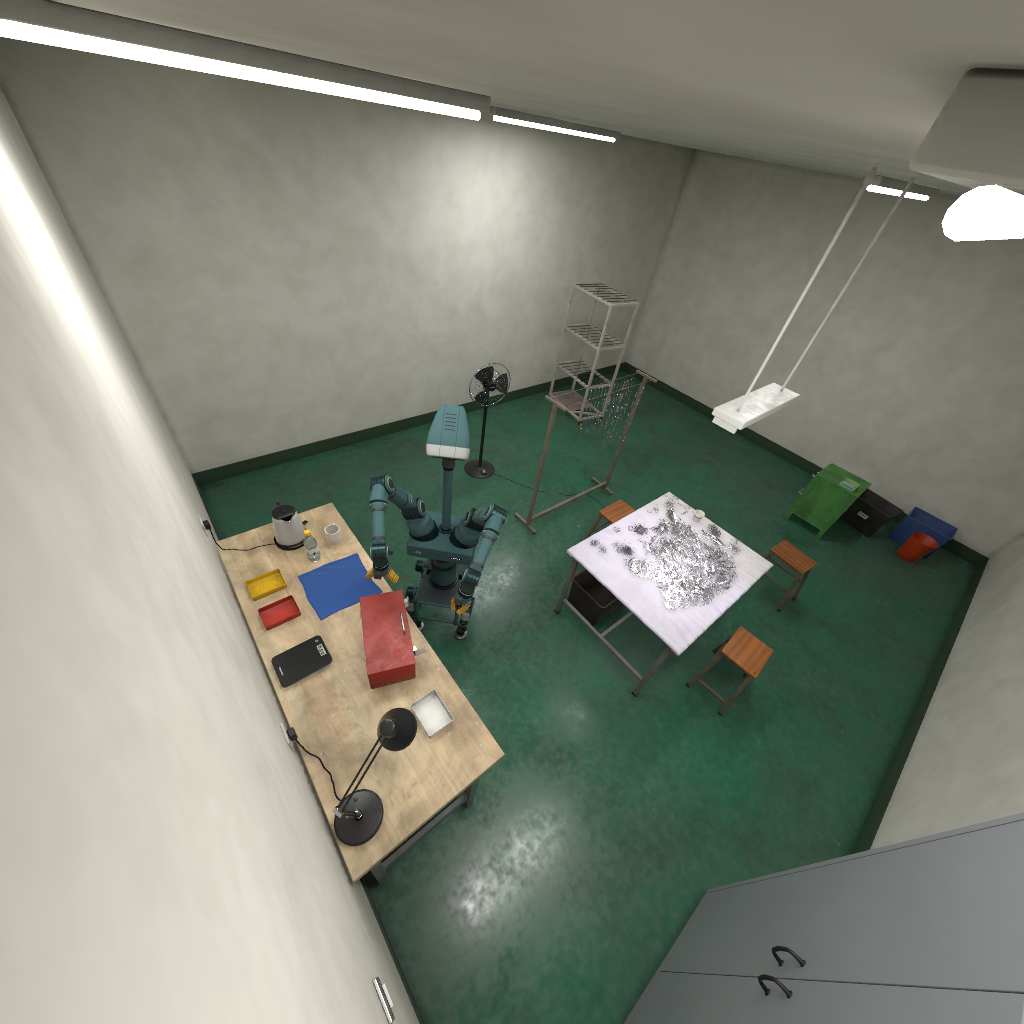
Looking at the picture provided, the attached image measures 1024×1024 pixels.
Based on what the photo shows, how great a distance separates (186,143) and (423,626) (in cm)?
335.0

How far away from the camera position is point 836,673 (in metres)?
3.23

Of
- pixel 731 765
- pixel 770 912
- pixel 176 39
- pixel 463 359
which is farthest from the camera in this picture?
pixel 463 359

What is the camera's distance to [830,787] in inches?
102.90

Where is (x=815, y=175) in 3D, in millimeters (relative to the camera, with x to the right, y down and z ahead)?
(3137, -3478, 4317)

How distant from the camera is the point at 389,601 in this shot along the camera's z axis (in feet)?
6.63

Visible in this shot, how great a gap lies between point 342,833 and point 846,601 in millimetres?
4327

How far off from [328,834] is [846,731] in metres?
3.31

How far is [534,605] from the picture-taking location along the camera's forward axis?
3.30m

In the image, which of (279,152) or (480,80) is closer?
(480,80)

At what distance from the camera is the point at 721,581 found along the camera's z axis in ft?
9.12

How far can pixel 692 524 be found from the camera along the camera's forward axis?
3.17 meters

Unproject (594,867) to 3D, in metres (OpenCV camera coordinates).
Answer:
(0.429, 1.848, 2.171)

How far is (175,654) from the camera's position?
1.841 ft

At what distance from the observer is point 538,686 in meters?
2.83

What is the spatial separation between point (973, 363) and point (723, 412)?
13.088 feet

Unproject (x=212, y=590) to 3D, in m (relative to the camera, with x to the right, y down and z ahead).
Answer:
(-0.942, 0.247, 1.313)

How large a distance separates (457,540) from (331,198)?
9.176 feet

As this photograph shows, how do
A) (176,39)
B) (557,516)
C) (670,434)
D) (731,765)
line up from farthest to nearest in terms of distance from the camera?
(670,434) > (557,516) > (731,765) > (176,39)

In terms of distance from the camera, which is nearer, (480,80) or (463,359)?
(480,80)

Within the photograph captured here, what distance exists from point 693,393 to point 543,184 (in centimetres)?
345.9

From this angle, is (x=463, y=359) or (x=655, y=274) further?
(x=655, y=274)

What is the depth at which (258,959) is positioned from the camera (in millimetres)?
378
